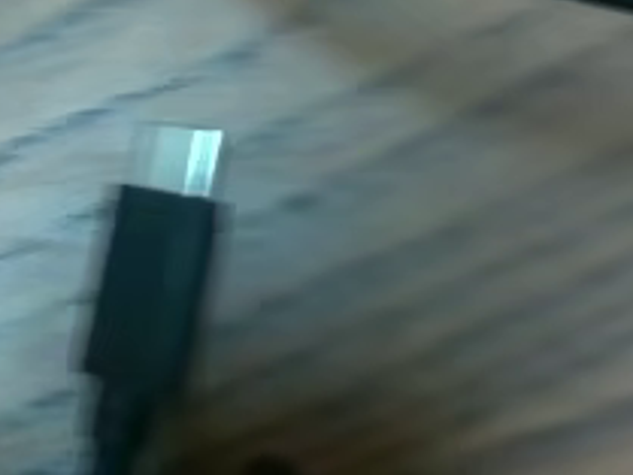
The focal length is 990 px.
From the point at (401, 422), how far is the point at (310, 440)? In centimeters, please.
1.0 centimeters.
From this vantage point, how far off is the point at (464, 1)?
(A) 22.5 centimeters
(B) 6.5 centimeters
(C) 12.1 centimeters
C
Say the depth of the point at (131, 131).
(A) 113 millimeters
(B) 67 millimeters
A
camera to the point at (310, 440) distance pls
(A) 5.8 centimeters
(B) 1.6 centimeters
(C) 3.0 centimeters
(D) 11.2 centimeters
D
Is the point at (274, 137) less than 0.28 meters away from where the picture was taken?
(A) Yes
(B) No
A
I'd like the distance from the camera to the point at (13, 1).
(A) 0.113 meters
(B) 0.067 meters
A
